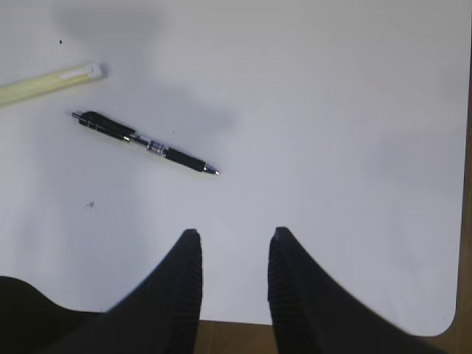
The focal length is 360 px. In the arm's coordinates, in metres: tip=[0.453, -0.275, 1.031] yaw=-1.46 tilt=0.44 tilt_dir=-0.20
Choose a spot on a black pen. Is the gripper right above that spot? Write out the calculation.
Black pen: pixel (94, 121)
Going straight down, the gripper lands at: (194, 186)
Error right in the picture ≈ -0.092 m
Error up in the picture ≈ 0.062 m
Picture right, in the arm's axes = (cos(yaw), sin(yaw)) = (cos(-1.46), sin(-1.46)) = (0.111, -0.994)
Picture up, in the arm's axes = (-sin(yaw), cos(yaw)) = (0.994, 0.111)
Move = error right · picture right + error up · picture up = -0.092 · (0.111, -0.994) + 0.062 · (0.994, 0.111) = (0.051, 0.098) m
Target = tip + move = (0.453, -0.275) + (0.051, 0.098) = (0.504, -0.177) m
Length of the move = √(0.051² + 0.098²) = 0.110 m
Lined up (within 0.02 m)? 0.110 ≥ 0.02, so no
